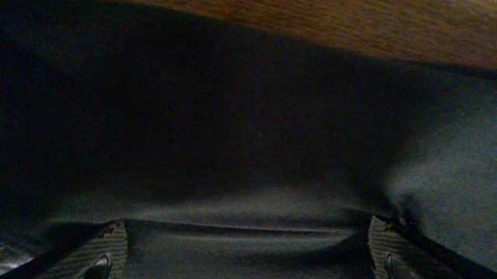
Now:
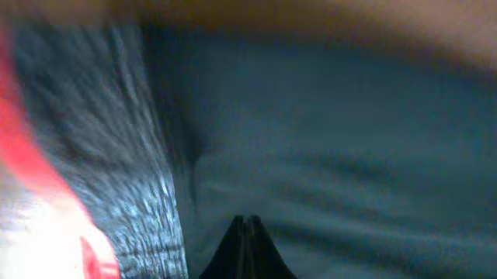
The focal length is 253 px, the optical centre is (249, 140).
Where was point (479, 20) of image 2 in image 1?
out of view
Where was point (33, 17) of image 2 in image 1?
out of view
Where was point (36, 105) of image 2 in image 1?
out of view
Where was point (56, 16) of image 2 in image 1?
out of view
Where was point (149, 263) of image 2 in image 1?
out of view
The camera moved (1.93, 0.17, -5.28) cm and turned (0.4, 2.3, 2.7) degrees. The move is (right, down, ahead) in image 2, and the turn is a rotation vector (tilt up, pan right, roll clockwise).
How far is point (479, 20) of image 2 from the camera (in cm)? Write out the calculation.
Match in image 1: out of view, so can't triangulate
Depth ≈ 11.9 cm
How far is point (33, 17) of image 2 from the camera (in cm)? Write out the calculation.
Match in image 1: out of view, so can't triangulate
Depth ≈ 10.9 cm
